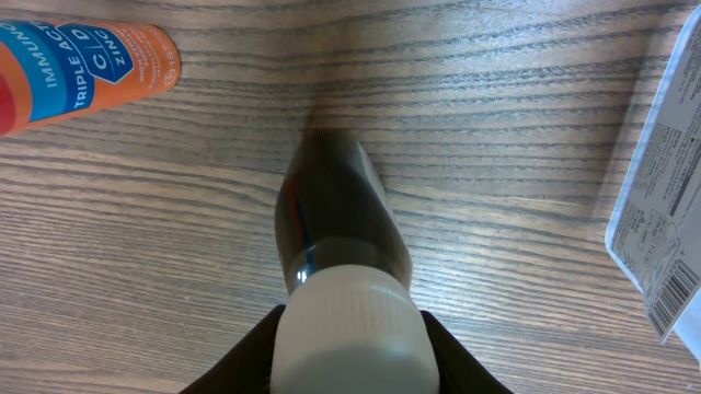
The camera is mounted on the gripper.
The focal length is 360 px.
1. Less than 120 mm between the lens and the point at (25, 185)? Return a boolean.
false
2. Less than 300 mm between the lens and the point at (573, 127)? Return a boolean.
true
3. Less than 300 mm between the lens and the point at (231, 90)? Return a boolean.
true
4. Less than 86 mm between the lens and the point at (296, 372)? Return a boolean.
true
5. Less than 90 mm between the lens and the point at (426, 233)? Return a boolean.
false
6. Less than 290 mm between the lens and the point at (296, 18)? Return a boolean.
true
